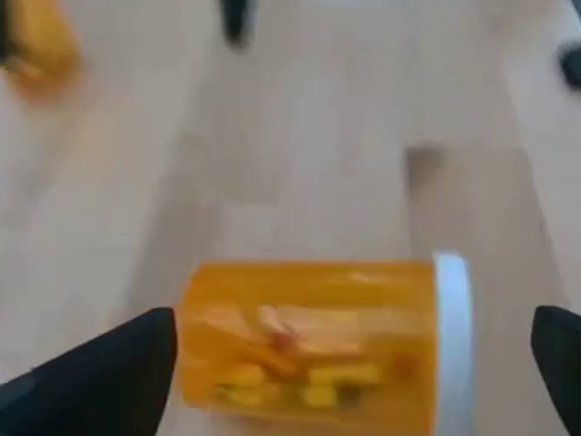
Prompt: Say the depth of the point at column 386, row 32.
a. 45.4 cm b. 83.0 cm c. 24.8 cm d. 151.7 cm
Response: c

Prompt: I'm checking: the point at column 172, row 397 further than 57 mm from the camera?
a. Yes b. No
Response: a

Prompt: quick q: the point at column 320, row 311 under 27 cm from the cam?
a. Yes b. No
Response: a

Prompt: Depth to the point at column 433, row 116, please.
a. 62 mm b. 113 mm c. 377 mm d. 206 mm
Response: d

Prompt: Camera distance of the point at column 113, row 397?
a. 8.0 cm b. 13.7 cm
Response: a

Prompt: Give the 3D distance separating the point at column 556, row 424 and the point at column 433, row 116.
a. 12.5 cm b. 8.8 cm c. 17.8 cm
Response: a

